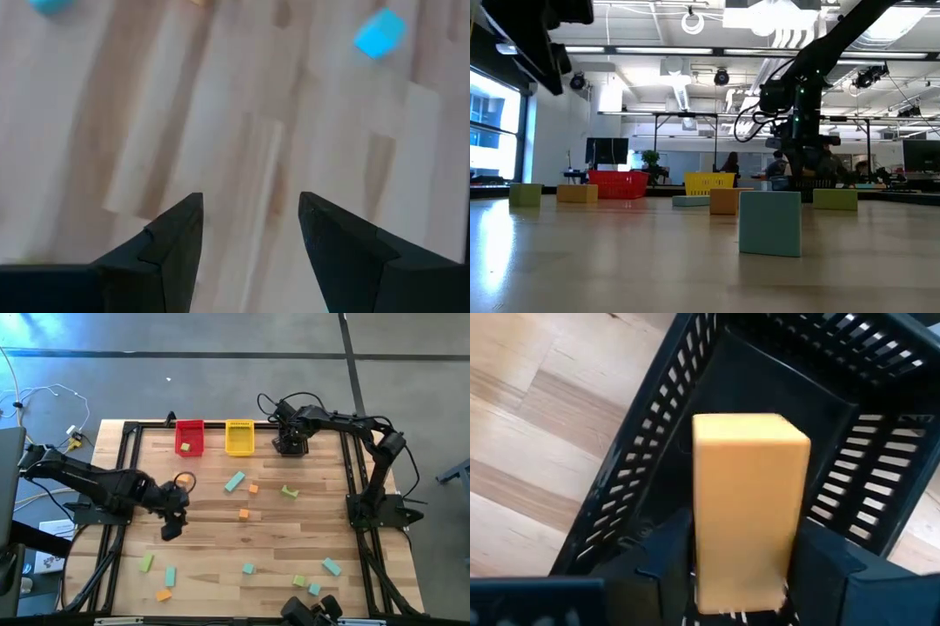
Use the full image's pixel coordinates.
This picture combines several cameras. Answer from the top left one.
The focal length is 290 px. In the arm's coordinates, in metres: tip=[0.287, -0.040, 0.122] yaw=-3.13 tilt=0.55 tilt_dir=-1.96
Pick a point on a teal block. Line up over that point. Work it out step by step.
Teal block: at (378, 34)
Where the gripper would land: (202, 204)
Error right in the picture ≈ 0.167 m
Error up in the picture ≈ 0.163 m
Picture right, in the arm's axes = (cos(yaw), sin(yaw)) = (cos(-3.13), sin(-3.13)) = (-1.000, -0.012)
Picture up, in the arm's axes = (-sin(yaw), cos(yaw)) = (0.012, -1.000)
Move = error right × picture right + error up × picture up = 0.167 × (-1.000, -0.012) + 0.163 × (0.012, -1.000) = (-0.165, -0.165) m
Target = tip + move = (0.287, -0.040) + (-0.165, -0.165) = (0.122, -0.205) m
Length of the move = √((-0.165)² + (-0.165)²) = 0.233 m
Lined up before moving (within 0.02 m)? 0.233 ≥ 0.02, so no
